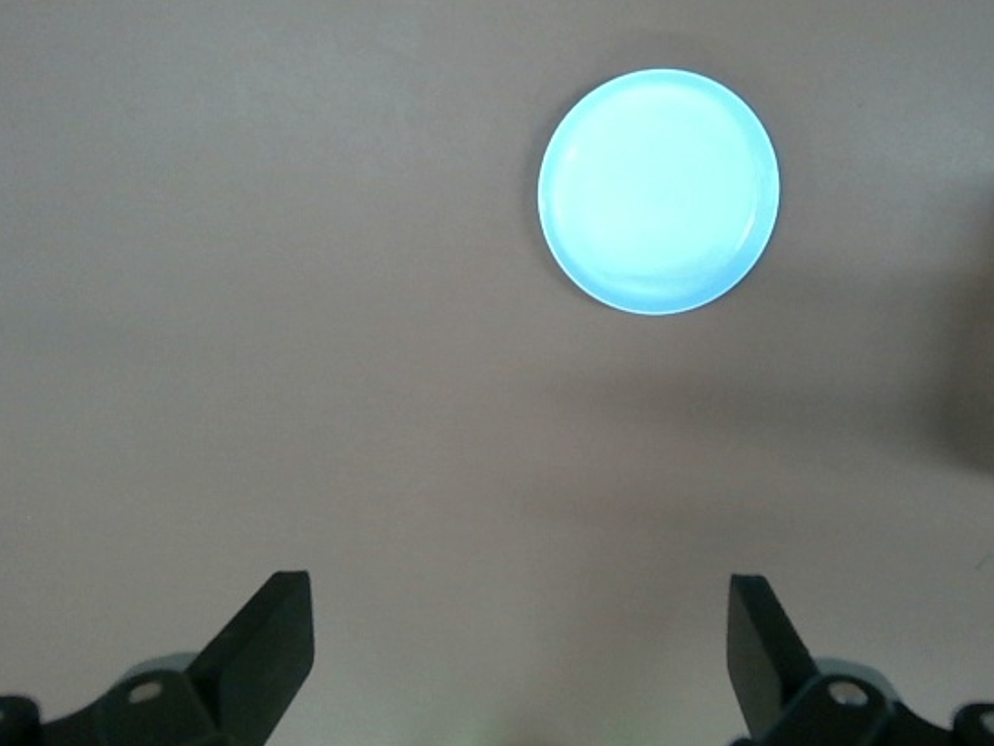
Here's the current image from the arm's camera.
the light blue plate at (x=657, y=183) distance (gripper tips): 0.442 m.
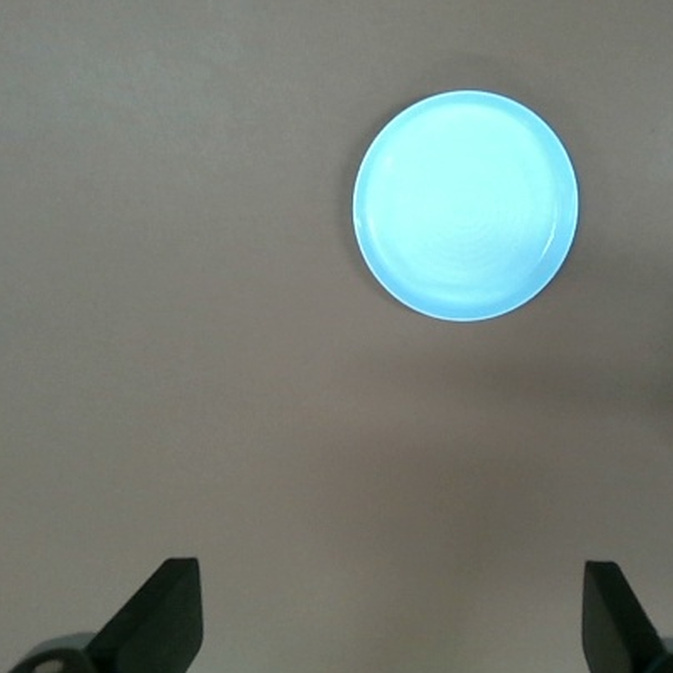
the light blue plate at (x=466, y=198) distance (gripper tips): 0.426 m.
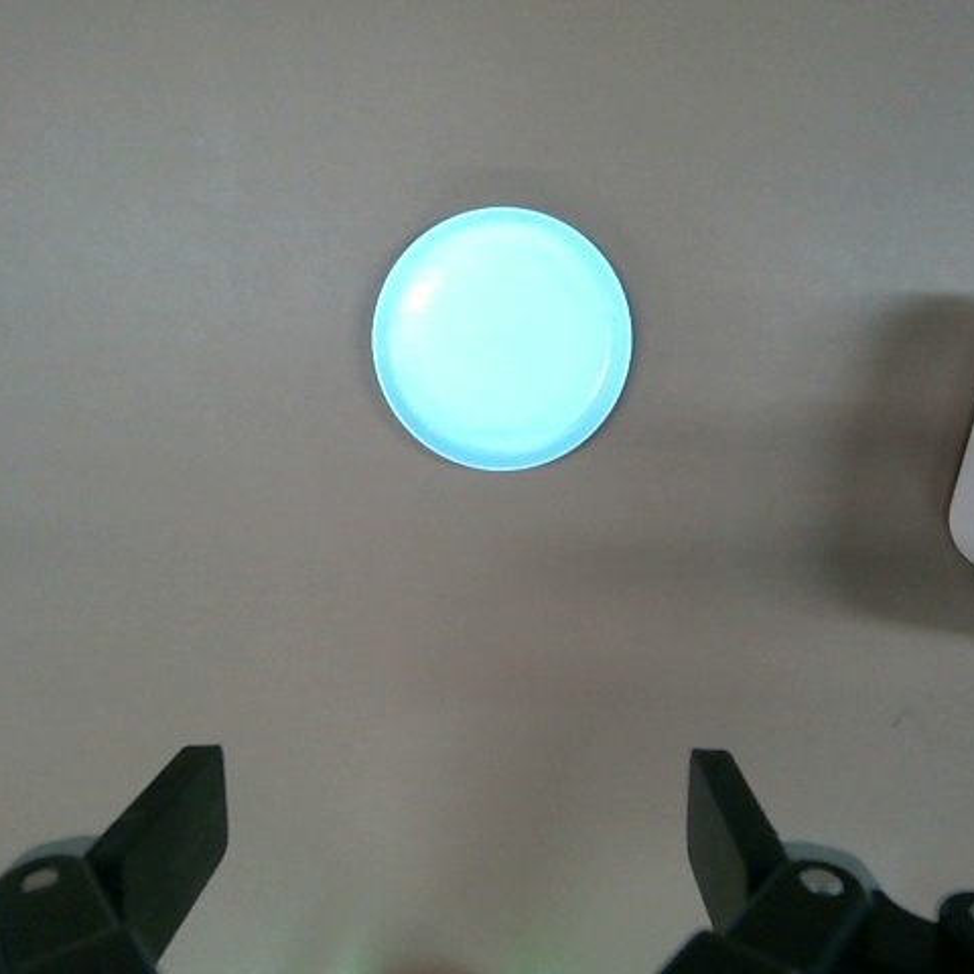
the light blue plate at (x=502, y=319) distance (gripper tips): 0.450 m.
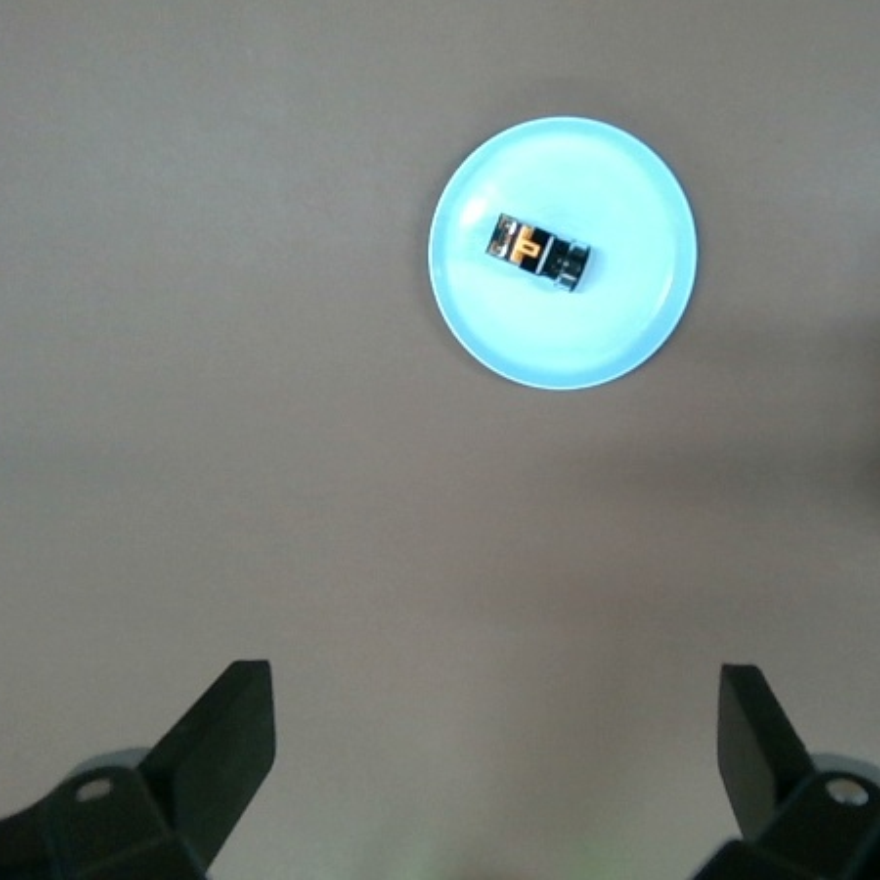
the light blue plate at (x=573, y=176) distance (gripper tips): 0.430 m.
